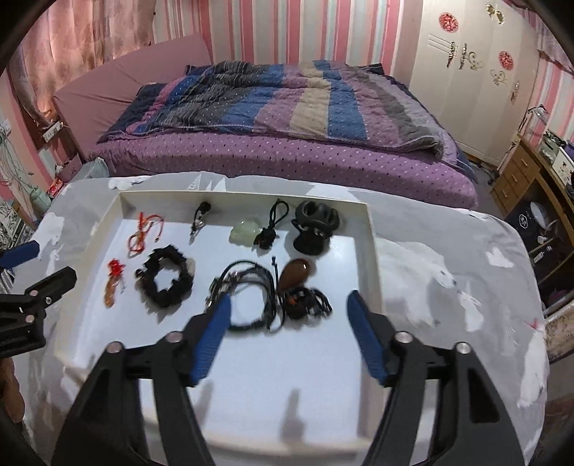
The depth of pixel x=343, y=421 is 0.133 m.
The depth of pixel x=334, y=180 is 0.851 m.
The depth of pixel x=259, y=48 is 1.848 m.
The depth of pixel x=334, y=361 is 0.167 m.
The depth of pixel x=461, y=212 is 0.278 m.
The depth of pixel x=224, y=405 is 0.141 m.
